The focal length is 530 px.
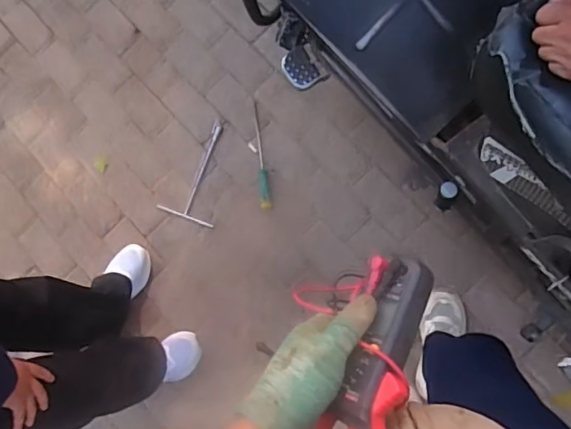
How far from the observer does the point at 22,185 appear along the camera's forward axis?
1654mm

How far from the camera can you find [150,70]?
5.266ft

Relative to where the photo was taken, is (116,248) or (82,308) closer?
(82,308)

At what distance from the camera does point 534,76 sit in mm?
737

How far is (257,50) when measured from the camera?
153.5 cm

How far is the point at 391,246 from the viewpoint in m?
1.434

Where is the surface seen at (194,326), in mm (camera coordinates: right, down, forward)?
(-260, 321, 1517)

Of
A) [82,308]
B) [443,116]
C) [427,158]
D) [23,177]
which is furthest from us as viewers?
[23,177]

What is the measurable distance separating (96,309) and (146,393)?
0.248 meters

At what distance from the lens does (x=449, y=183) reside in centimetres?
106.5

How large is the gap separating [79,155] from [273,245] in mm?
660

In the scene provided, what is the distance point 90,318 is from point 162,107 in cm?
63.5

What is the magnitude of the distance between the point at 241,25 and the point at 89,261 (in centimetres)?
82.1

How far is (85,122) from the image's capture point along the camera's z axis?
5.385ft

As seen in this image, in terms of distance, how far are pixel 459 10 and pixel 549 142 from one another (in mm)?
323

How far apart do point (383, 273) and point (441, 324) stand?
948 millimetres

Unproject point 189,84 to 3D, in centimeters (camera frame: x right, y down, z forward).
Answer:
(-27.7, -37.8, 156.8)

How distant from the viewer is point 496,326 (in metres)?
1.342

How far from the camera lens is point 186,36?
1592 millimetres

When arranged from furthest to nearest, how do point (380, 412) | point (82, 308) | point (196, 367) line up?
1. point (196, 367)
2. point (82, 308)
3. point (380, 412)

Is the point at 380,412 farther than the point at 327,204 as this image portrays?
No

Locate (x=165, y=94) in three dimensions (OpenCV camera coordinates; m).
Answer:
(-0.349, -0.348, 1.574)

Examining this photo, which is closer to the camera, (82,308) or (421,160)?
(421,160)
